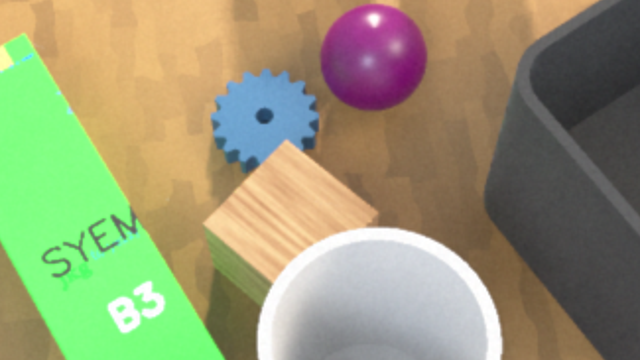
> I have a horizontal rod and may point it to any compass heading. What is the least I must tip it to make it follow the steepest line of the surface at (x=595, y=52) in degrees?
approx. 90 degrees
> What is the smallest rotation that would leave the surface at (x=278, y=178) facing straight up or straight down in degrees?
approx. 0 degrees
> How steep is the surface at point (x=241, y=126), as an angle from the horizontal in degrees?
approx. 0 degrees
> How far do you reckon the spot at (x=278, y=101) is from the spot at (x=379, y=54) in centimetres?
approx. 5 centimetres
